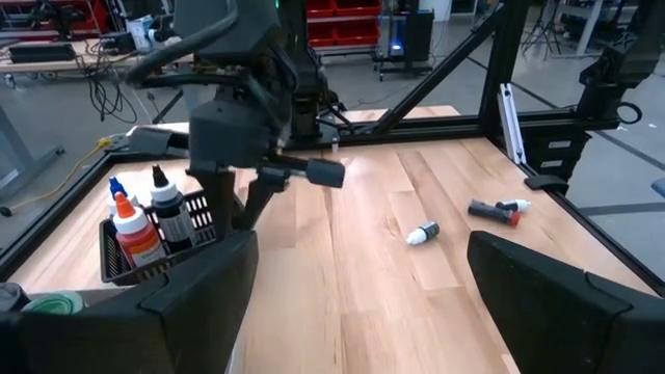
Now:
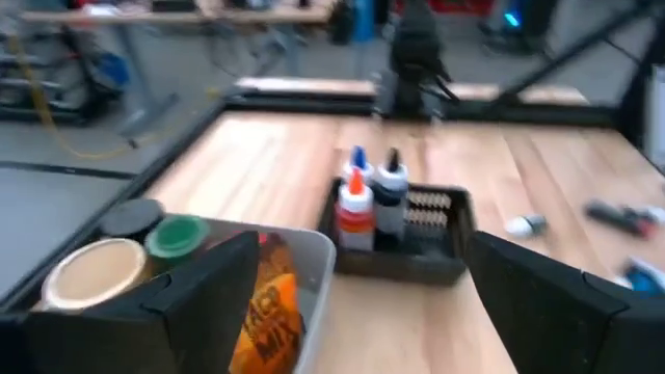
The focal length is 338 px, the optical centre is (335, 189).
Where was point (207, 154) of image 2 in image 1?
[94, 214]
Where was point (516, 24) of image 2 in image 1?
[401, 50]
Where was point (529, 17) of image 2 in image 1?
[410, 43]
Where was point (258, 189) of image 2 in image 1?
hidden
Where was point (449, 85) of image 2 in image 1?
[344, 113]
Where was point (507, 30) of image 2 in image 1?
[394, 57]
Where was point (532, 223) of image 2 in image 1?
[427, 231]
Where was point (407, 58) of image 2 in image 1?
[297, 92]
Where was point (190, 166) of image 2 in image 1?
[74, 231]
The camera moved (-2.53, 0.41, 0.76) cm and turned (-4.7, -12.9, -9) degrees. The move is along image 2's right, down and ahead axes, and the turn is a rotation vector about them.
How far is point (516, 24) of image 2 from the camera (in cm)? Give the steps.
Same point in image 1: (401, 50)
Lens distortion: small
Corrected for the turn = (401, 50) rotated by (4.7, 12.9, 9) degrees = (516, 23)
Parallax in y = 23 - 24 = -1 px, too small to triangulate
Depth by eye ≈ 329.5 cm
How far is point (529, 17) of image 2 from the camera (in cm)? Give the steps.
Same point in image 1: (410, 43)
Lens distortion: small
Corrected for the turn = (410, 43) rotated by (4.7, 12.9, 9) degrees = (529, 16)
Parallax in y = 16 - 17 = -1 px, too small to triangulate
Depth by eye ≈ 320.2 cm
